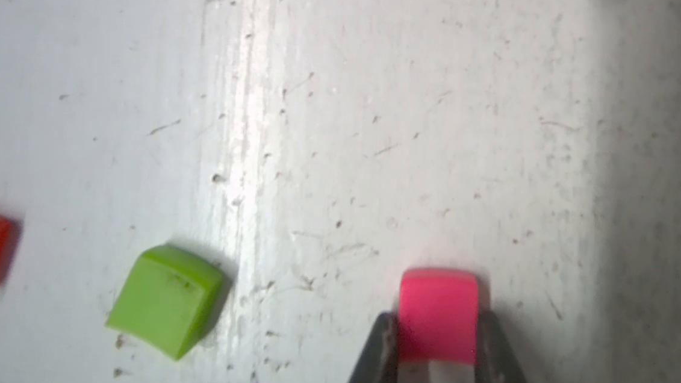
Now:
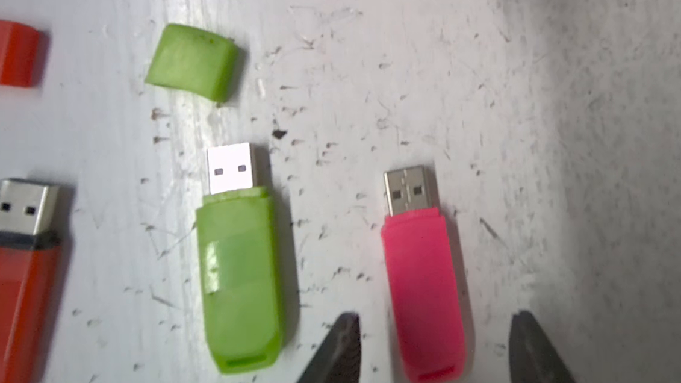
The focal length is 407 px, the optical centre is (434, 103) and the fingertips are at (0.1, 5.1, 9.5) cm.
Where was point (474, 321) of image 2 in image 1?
out of view
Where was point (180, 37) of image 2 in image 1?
[153, 274]
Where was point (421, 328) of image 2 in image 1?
out of view
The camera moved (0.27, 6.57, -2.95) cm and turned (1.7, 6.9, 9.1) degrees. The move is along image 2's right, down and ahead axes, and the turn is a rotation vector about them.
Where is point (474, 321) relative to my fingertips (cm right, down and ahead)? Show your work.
Same point in image 1: out of view, so can't triangulate
Depth ≈ 12.1 cm
Right of the camera ≈ 1.2 cm
Down from the camera ≈ 6.1 cm
From the fingertips = (right, down, depth) - fingertips = (1.2, 6.1, 12.1) - (0.1, 5.1, 9.5) = (1.1, 1.0, 2.6) cm
Between the fingers? no
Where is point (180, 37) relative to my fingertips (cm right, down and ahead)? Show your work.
Same point in image 1: (153, 274)
Lens distortion: small
Without the rotation = (153, 274) rotated by (-1.7, -6.9, -9.1) degrees = (105, 357)
Parallax in y = 357 - 37 = 320 px
Pixels from centre = 357 - 103 = 254 px
Depth = (focal length × move down - pixels from centre × move ahead) / parallax = (407 × 6.57 - 254 × (-2.95)) / 320 = (2673.99 - (-749.3)) / 320 = 3423.29 / 320 = 10.7 cm
Right of the camera = (x - centre x) × depth / focal length = (180 - 434) × 10.7 / 407 = -6.7 cm
Down from the camera = (y - centre y) × depth / focal length = (37 - 103) × 10.7 / 407 = -1.7 cm
From the fingertips = (right, down, depth) - fingertips = (-6.7, -1.7, 10.7) - (0.1, 5.1, 9.5) = (-6.8, -6.8, 1.2) cm
Between the fingers? no
